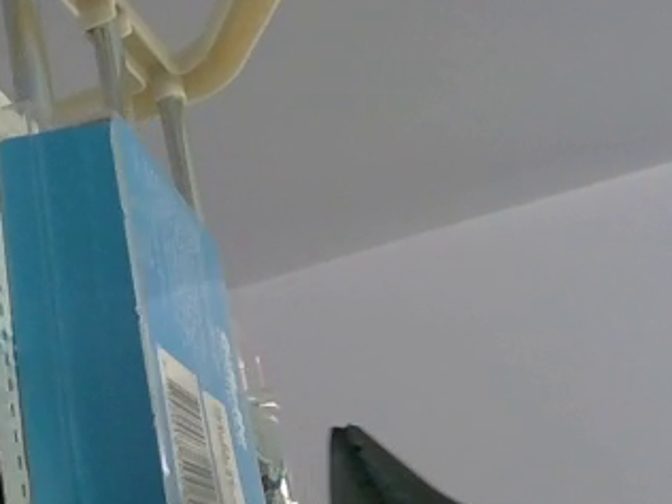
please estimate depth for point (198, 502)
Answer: 13.1 cm from the camera.
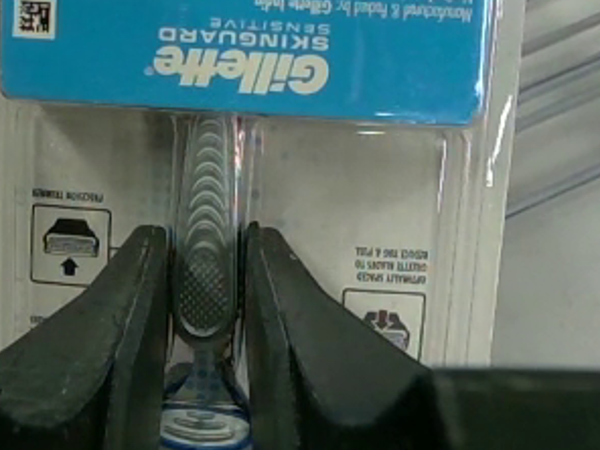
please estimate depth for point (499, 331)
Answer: 56.9 cm from the camera.
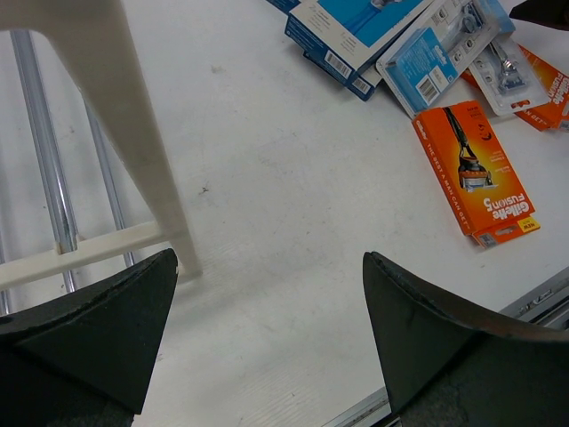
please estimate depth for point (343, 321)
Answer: 39.6 cm from the camera.
